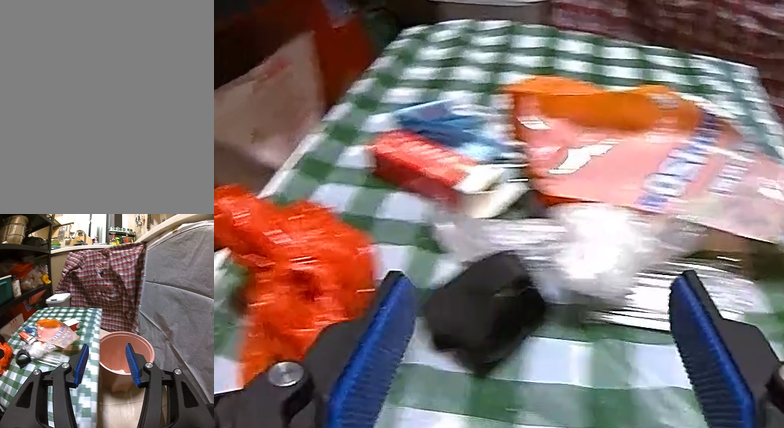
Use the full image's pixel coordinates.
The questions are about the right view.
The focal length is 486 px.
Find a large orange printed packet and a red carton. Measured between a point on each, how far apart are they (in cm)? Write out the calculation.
Large orange printed packet: pixel (622, 146), depth ≈ 37.1 cm
Red carton: pixel (430, 165), depth ≈ 35.2 cm
Gap across the image ≈ 14.6 cm
Depth gap = 37.1 - 35.2 = 1.9 cm
Straight-line distance = √(gap across the image² + depth gap²) = √(14.6² + 1.9²) = 14.7 cm
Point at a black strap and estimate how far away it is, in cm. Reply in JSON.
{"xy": [485, 321], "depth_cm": 22.5}
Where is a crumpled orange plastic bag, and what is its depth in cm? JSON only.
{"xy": [292, 272], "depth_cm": 21.1}
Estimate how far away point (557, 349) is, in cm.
25.5
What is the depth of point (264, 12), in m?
0.511
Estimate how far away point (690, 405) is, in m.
0.225
